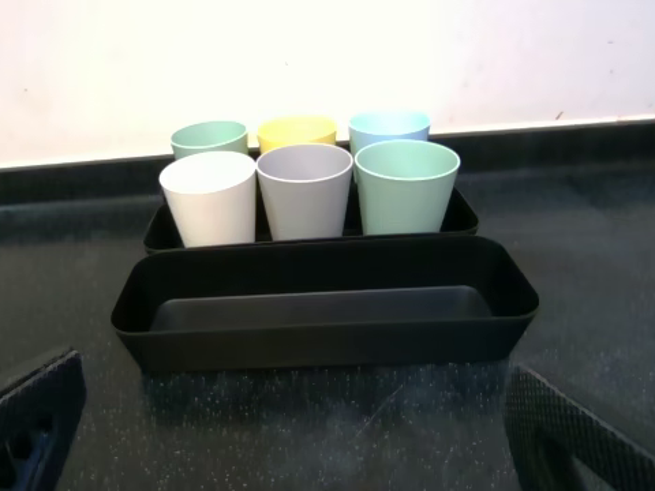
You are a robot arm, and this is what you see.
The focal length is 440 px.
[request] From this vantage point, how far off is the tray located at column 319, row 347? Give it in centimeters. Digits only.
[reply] 27.4
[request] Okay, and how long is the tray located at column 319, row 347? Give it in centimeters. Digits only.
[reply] 26.8
